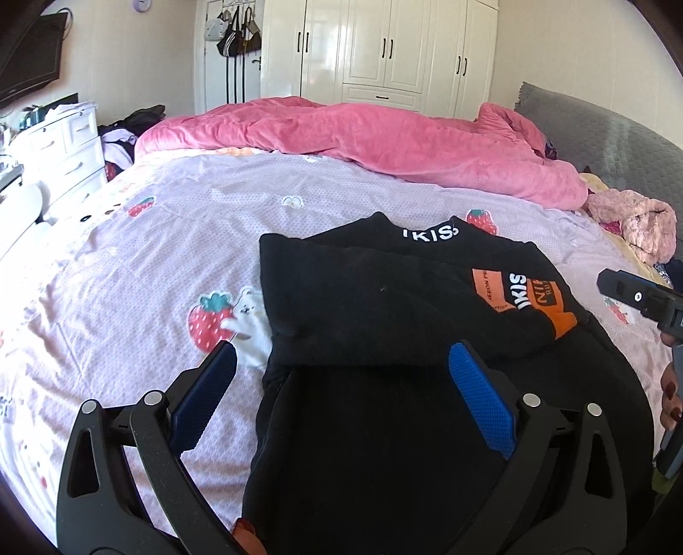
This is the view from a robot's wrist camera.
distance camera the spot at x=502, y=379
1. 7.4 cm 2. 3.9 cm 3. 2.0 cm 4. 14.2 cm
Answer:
1.
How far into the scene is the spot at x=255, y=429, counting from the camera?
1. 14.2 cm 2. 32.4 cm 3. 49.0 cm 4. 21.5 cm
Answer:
1.
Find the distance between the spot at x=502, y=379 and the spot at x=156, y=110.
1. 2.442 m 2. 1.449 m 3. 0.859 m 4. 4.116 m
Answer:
1.
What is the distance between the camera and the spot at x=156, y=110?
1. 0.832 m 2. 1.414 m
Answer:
2.
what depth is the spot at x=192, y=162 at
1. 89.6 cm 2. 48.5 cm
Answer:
2.
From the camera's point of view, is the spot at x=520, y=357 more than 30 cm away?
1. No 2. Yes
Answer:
1.
